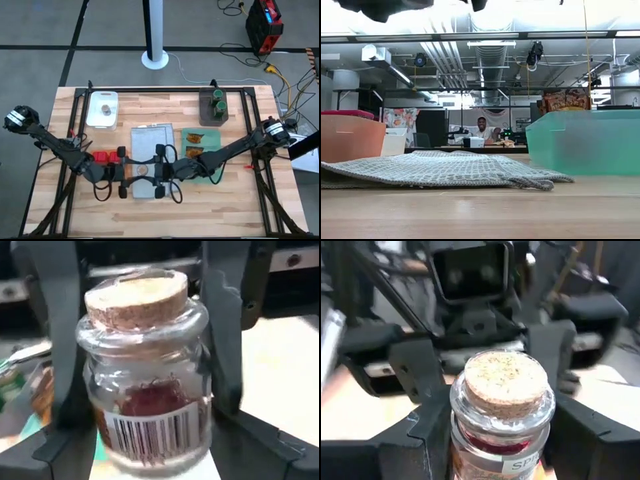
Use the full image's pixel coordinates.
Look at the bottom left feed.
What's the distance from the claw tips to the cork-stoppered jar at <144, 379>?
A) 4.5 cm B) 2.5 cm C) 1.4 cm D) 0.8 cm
A)
